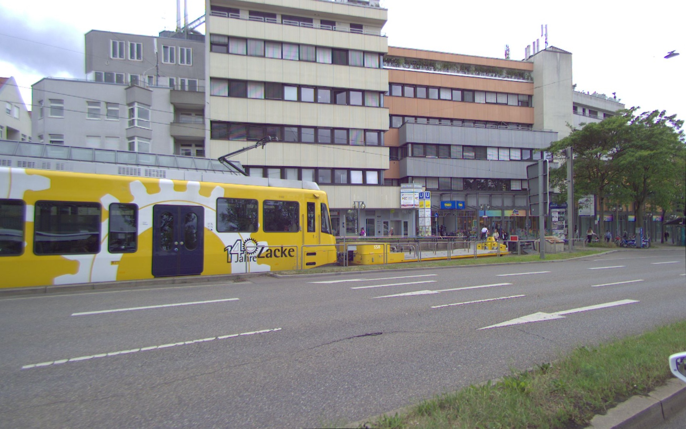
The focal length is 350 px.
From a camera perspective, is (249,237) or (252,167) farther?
(252,167)

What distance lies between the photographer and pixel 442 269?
44.6ft

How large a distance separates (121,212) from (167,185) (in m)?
1.52

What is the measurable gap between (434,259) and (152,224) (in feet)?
39.4

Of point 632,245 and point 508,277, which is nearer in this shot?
point 508,277

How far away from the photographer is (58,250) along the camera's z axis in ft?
38.9

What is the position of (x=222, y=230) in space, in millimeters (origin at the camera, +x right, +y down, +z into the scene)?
(-4341, 440, 12353)

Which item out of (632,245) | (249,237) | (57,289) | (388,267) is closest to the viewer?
(57,289)

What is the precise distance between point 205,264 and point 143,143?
29.6m

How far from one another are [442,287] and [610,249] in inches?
953

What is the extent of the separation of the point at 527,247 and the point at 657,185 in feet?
71.4

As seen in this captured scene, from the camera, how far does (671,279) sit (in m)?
10.5

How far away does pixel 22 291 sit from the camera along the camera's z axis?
878cm

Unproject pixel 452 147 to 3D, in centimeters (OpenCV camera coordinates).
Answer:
(1294, -812, 4278)

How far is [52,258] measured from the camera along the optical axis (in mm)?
9815

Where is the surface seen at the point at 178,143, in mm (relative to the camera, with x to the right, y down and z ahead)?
(-15794, -6739, 33315)

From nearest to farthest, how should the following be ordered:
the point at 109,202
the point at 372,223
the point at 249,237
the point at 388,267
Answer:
the point at 109,202
the point at 249,237
the point at 388,267
the point at 372,223

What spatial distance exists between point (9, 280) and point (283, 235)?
25.7 ft

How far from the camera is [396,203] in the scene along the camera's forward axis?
117 feet

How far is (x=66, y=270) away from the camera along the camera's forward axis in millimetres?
9980

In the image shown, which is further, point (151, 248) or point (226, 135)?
point (226, 135)

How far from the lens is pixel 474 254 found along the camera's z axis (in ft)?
66.2

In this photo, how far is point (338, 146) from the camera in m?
34.4
